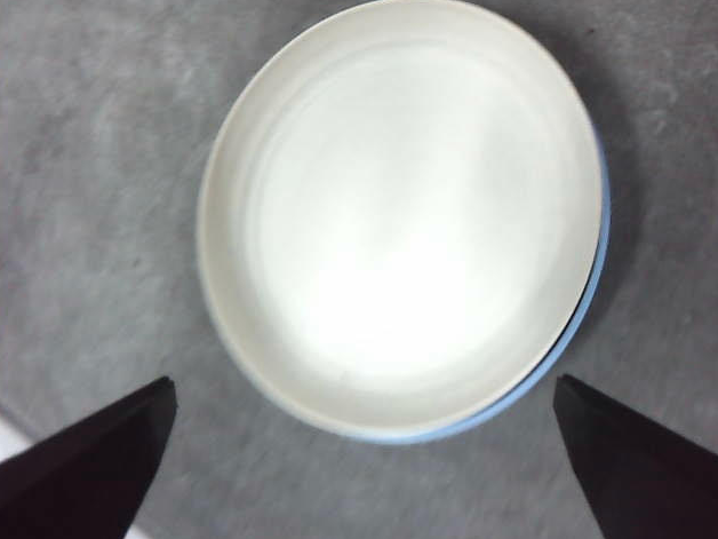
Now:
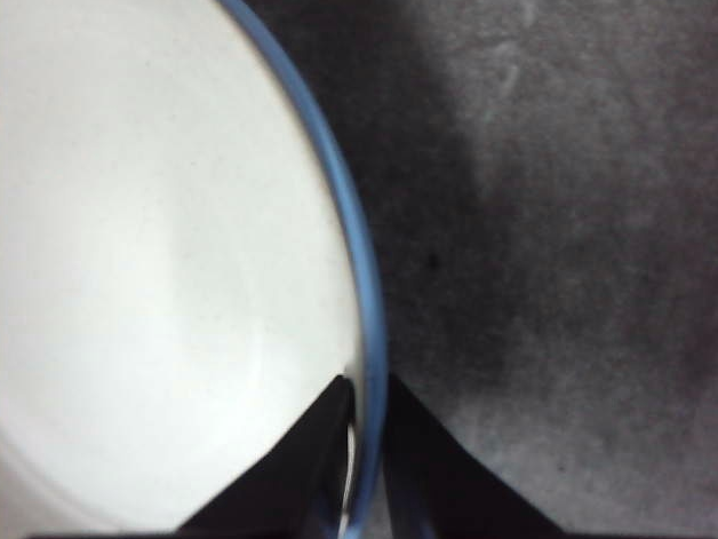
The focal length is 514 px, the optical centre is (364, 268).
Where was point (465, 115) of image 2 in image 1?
[633, 141]
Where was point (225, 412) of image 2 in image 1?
[451, 294]
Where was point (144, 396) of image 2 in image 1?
[392, 284]
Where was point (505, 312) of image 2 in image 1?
[643, 243]
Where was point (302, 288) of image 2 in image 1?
[524, 219]
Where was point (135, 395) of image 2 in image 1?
[386, 284]
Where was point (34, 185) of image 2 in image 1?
[357, 154]
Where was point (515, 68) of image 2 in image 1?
[663, 122]
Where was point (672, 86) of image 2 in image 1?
out of view
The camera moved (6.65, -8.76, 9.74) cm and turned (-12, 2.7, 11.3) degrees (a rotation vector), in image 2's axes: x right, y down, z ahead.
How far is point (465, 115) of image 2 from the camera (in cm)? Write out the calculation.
Same point in image 1: (633, 141)
Lens distortion: small
Without the rotation = (633, 141) rotated by (12, -2.7, -11.3) degrees = (582, -29)
Disparity in y = -29 - 115 = -144 px
Pixels from centre = -29 - 268 = -297 px
Depth = (focal length * move down - pixels from centre * move ahead) / disparity = (514 * (-8.76) - (-297) * 9.74) / (-144) = (-4502.64 - (-2892.78)) / (-144) = -1609.86 / (-144) = 11.2 cm
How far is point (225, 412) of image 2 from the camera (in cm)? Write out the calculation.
Same point in image 1: (451, 294)
Lens distortion: small
Without the rotation = (451, 294) rotated by (12, -2.7, -11.3) degrees = (420, 171)
Disparity in y = 171 - 412 = -241 px
Pixels from centre = 171 - 268 = -97 px
Depth = (focal length * move down - pixels from centre * move ahead) / disparity = (514 * (-8.76) - (-97) * 9.74) / (-241) = (-4502.64 - (-944.78)) / (-241) = -3557.86 / (-241) = 14.8 cm
